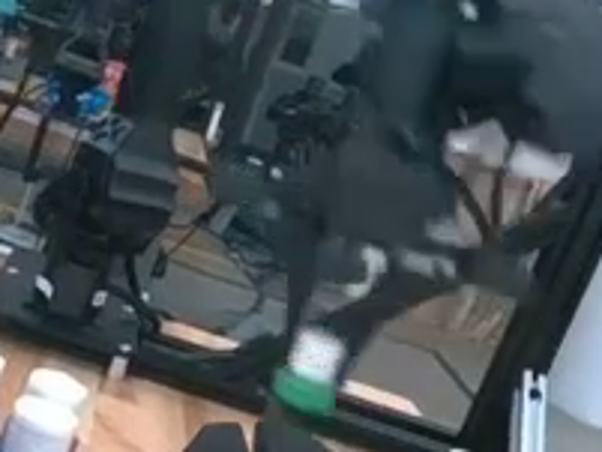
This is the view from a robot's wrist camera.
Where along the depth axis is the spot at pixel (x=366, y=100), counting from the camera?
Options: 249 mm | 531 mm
531 mm
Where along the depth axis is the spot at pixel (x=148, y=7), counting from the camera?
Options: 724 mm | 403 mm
724 mm
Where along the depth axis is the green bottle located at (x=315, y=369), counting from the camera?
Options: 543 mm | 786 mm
543 mm
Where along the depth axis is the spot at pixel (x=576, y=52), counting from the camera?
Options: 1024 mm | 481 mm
481 mm
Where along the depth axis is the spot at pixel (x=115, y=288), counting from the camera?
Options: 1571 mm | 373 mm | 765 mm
765 mm
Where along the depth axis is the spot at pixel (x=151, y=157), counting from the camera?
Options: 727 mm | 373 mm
727 mm
